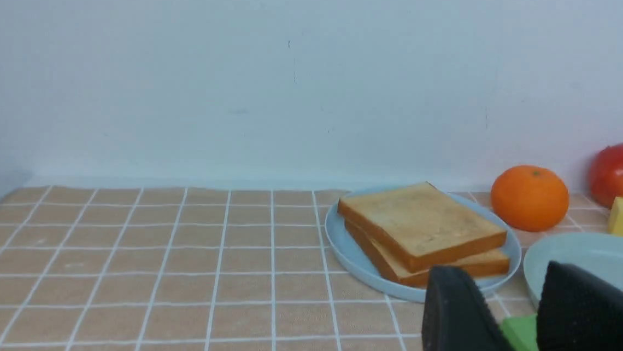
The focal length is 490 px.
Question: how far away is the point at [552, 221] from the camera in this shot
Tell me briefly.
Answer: The estimated depth of the point at [552, 221] from the camera is 20.3 inches.

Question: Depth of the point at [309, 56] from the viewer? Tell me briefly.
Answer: In camera coordinates, the point at [309, 56] has a depth of 20.8 inches.

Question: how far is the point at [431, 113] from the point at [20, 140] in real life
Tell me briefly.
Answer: Straight-line distance, the point at [20, 140] to the point at [431, 113]: 18.0 inches.

